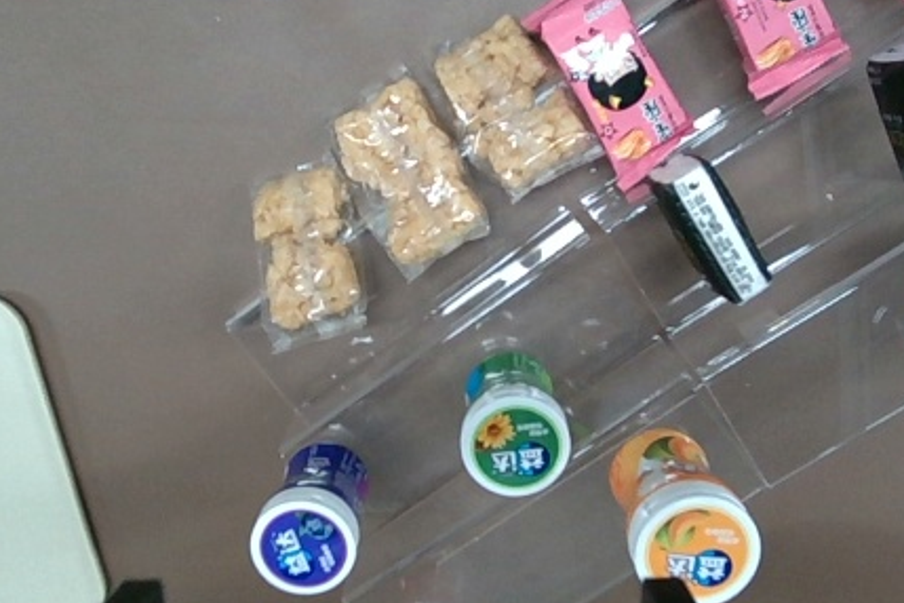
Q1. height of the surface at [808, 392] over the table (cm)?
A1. 4.3 centimetres.

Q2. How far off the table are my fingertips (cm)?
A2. 41.0 centimetres.

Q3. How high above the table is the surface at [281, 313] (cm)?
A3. 5.2 centimetres.

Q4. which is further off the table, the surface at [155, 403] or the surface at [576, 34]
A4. The surface at [576, 34].

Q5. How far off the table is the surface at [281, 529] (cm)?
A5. 17.0 centimetres.

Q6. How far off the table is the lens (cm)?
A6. 54.9 centimetres.

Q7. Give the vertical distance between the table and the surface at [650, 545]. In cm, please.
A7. 22.3 centimetres.

